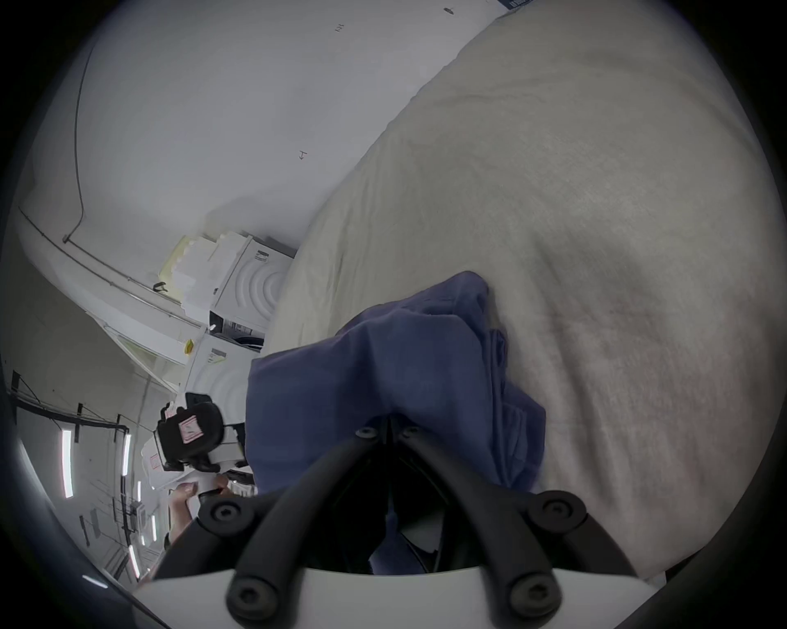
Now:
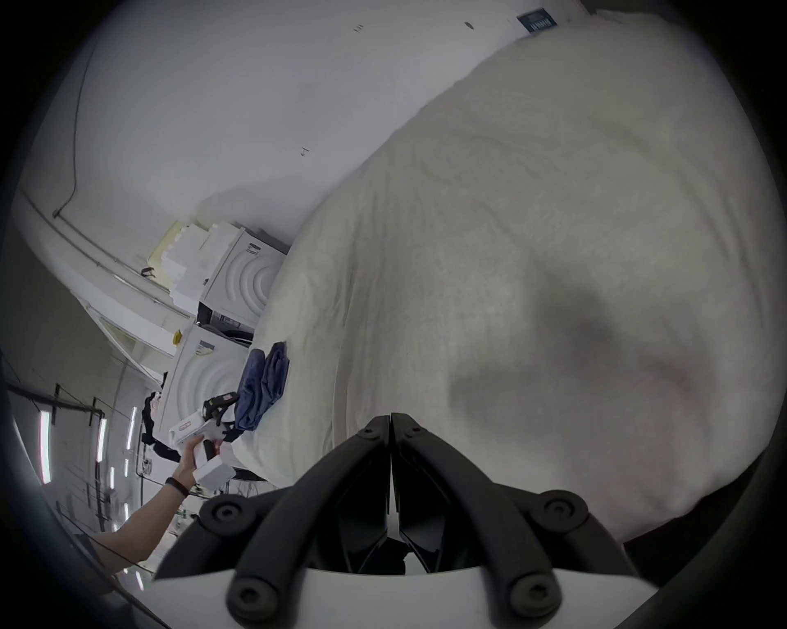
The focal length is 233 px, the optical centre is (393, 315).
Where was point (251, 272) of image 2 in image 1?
[261, 278]
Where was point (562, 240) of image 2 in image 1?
[558, 161]
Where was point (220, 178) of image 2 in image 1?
[223, 189]
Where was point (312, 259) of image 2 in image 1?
[312, 255]
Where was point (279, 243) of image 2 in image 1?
[287, 248]
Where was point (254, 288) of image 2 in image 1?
[264, 294]
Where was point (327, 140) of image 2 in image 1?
[323, 140]
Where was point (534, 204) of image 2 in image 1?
[520, 137]
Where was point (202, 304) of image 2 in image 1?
[212, 312]
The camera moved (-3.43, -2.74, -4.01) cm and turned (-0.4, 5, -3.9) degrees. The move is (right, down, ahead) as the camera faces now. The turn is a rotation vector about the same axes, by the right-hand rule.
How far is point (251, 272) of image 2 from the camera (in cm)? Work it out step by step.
In image 1: (261, 278)
Lens distortion: too large to triangulate
Estimated depth ≈ 114.0 cm
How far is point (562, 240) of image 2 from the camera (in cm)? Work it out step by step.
In image 1: (558, 161)
Lens distortion: too large to triangulate
Estimated depth ≈ 14.2 cm
